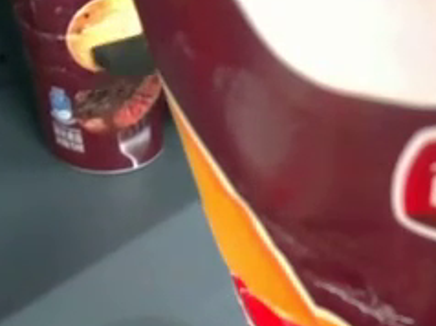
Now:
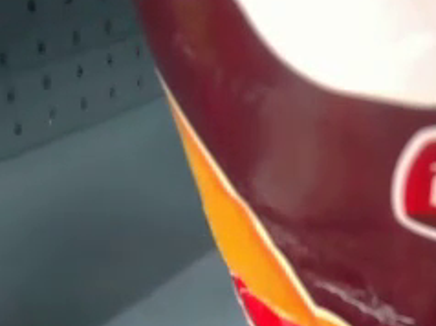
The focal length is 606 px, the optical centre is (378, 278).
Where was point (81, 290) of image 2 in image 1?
[67, 238]
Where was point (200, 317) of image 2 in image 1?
[192, 270]
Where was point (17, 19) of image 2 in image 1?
out of view
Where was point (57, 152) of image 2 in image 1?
hidden
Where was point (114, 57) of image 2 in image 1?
out of view
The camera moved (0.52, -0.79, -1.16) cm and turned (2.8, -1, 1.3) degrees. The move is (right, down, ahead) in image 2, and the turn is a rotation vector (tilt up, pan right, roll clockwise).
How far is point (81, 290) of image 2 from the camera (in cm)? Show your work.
Same point in image 1: (67, 238)
Lens distortion: small
Without the rotation = (67, 238) rotated by (-2.8, 1, -1.3) degrees = (80, 275)
Disparity in y = 275 - 290 = -15 px
Pixels from centre = 275 - 278 = -3 px
Depth = (focal length * move down - pixels from centre * move ahead) / disparity = (606 * (-0.79) - (-3) * (-1.16)) / (-15) = (-478.74 - 3.48) / (-15) = -482.22 / (-15) = 32.1 cm
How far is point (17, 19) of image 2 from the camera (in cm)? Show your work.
Same point in image 1: out of view, so can't triangulate
Depth ≈ 34.5 cm
